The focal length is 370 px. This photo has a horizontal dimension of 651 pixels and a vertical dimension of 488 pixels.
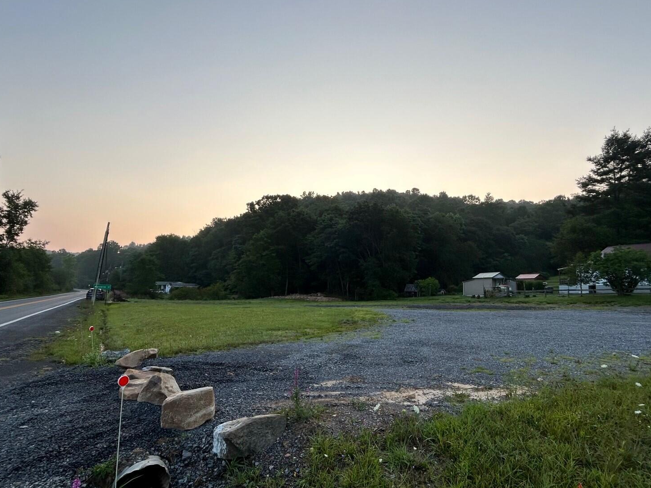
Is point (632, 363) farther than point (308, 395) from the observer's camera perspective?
Yes

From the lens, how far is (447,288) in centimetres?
5537

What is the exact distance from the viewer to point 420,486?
2890 mm

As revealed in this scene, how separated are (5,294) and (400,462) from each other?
60560 mm

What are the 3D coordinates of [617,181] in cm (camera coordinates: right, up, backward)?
(3995, 834, -4933)

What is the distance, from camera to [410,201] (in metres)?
77.4

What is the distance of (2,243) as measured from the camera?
50.1 meters

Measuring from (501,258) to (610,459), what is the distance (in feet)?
238

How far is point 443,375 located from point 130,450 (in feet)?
15.8

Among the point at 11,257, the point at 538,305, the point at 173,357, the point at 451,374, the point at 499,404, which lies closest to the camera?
the point at 499,404

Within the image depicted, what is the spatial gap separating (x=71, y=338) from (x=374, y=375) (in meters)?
9.58

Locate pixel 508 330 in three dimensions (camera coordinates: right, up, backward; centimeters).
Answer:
(647, -308, -1267)

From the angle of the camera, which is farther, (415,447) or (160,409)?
(160,409)

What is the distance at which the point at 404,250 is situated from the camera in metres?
50.3

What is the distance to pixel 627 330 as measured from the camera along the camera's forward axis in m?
11.8

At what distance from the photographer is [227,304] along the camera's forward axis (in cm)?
3708

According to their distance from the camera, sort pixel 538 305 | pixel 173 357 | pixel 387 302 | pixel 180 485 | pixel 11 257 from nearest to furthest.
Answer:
pixel 180 485 → pixel 173 357 → pixel 538 305 → pixel 387 302 → pixel 11 257

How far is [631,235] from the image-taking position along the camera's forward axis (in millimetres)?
43618

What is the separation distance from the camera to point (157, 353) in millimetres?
8080

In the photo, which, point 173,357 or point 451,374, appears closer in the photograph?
point 451,374

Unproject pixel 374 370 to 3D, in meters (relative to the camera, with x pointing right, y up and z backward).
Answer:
(0.93, -2.39, -6.83)

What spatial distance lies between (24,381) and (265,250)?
49.5 m

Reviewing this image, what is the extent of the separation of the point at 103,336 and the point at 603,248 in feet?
168
